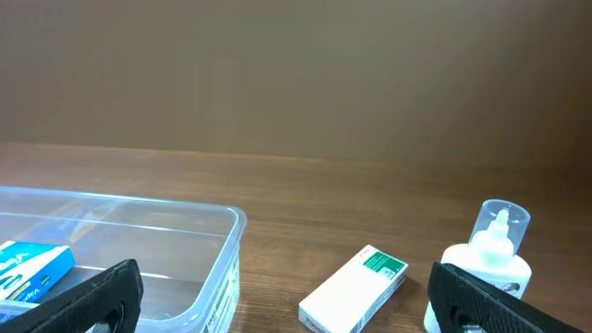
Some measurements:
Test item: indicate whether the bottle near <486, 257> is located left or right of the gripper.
right

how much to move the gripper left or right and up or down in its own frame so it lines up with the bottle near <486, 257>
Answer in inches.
right: 5.7 in, down: 3.3 in

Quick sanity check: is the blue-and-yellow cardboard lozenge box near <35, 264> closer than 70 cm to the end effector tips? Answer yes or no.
yes

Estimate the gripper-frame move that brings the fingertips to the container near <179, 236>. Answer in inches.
left: 4.6 in, down: 4.7 in, forward: 6.8 in

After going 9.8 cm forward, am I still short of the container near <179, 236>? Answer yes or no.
yes

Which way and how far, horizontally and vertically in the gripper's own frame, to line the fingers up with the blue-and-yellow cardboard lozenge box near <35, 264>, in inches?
left: 10.3 in, down: 5.7 in

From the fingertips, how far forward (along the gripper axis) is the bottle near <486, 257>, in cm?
about 10.3 cm

